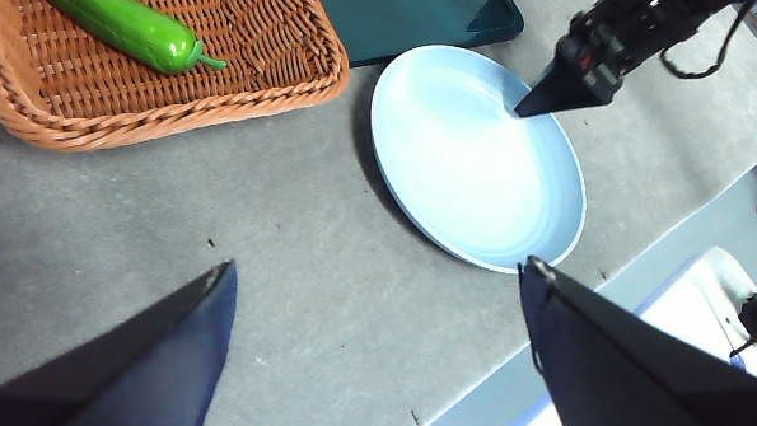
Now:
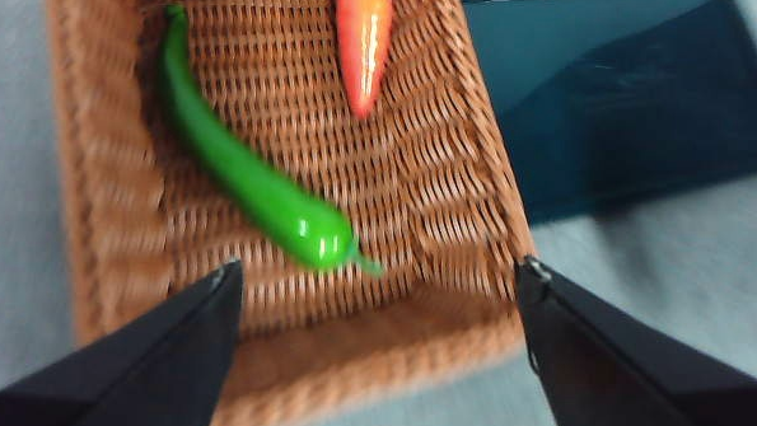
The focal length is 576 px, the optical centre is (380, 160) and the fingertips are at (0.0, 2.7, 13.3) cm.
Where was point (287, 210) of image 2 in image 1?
[139, 19]
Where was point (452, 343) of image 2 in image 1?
[287, 92]
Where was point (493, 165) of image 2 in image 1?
out of view
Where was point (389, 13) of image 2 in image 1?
out of view
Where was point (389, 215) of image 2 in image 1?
[225, 50]
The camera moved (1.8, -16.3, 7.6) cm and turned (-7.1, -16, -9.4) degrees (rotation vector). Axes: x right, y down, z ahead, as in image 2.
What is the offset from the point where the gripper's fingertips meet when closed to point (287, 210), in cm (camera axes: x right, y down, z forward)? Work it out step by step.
Match in image 1: (139, 19)
Lens distortion: small
Corrected for the turn = (139, 19) rotated by (7.1, 16, 9.4) degrees = (336, -71)
Disparity in y = -71 - 210 = -281 px
Pixels from centre = -71 - 160 = -231 px
Depth = (focal length * move down - pixels from centre * move ahead) / disparity = (576 * (-16.3) - (-231) * 7.6) / (-281) = (-9388.8 - (-1755.6)) / (-281) = -7633.2 / (-281) = 27.2 cm
Right of the camera = (x - centre x) * depth / focal length = (287 - 380) * 27.2 / 576 = -4.4 cm
Down from the camera = (y - centre y) * depth / focal length = (210 - 160) * 27.2 / 576 = 2.4 cm
Offset = (right, down, depth) - fingertips = (-4.4, 2.4, 27.2) - (0.0, 2.7, 13.3) = (-4.4, -0.3, 13.9) cm
If I closed now, would that point be between the fingertips? no
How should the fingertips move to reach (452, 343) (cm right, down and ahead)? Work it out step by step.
Match in image 1: (287, 92)
Lens distortion: small
Corrected for the turn = (287, 92) rotated by (7.1, 16, 9.4) degrees = (467, 17)
Disparity in y = 17 - 343 = -326 px
Pixels from centre = 17 - 160 = -143 px
Depth = (focal length * move down - pixels from centre * move ahead) / disparity = (576 * (-16.3) - (-143) * 7.6) / (-326) = (-9388.8 - (-1086.8)) / (-326) = -8302 / (-326) = 25.5 cm
Right of the camera = (x - centre x) * depth / focal length = (452 - 380) * 25.5 / 576 = 3.2 cm
Down from the camera = (y - centre y) * depth / focal length = (343 - 160) * 25.5 / 576 = 8.1 cm
Offset = (right, down, depth) - fingertips = (3.2, 8.1, 25.5) - (0.0, 2.7, 13.3) = (3.2, 5.4, 12.2) cm
If I closed now, would that point be between the fingertips? no
